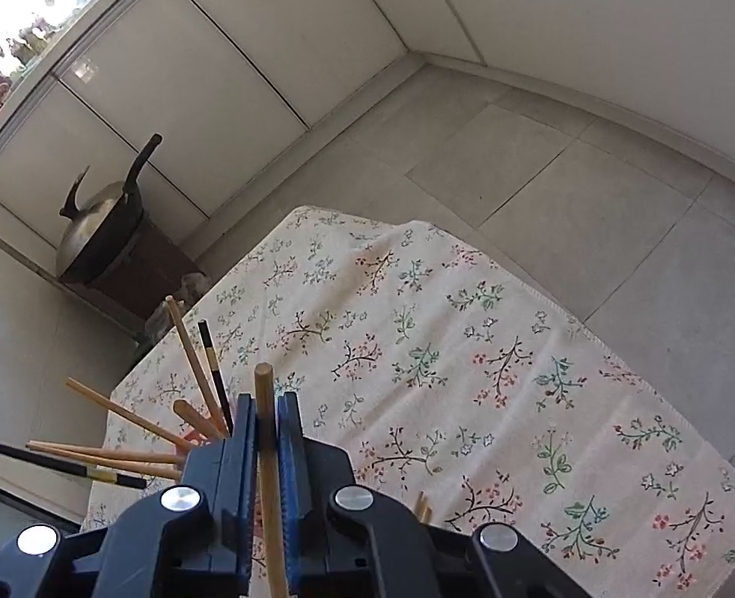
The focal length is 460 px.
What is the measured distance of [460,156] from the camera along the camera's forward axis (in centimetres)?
100.3

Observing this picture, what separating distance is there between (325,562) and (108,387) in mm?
1157

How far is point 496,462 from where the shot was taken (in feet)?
1.044

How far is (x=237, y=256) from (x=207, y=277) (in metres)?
0.129

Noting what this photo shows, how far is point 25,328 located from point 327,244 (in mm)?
787

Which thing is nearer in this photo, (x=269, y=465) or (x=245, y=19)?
(x=269, y=465)

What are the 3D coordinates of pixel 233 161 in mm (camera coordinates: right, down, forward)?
(-383, -405, 1269)

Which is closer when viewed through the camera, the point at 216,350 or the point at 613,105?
the point at 216,350

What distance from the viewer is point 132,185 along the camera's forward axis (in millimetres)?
924

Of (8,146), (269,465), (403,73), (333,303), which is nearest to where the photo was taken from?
(269,465)

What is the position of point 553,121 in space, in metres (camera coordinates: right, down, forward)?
(0.418, -0.371, 0.892)

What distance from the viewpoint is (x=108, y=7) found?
87.6 centimetres

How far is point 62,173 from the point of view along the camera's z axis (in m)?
1.052

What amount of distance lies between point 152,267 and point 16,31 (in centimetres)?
124.0

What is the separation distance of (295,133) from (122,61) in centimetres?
54.7

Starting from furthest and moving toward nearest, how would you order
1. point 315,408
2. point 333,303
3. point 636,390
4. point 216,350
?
point 216,350 > point 333,303 > point 315,408 > point 636,390

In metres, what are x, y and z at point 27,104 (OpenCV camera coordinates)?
(-0.883, -0.538, 0.908)

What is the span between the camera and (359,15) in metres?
1.165

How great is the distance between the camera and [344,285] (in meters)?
0.517

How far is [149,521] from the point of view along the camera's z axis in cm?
6.6

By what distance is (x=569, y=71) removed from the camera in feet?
2.425

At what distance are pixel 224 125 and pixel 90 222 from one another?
48.0 cm

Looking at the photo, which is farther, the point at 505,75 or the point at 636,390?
the point at 505,75
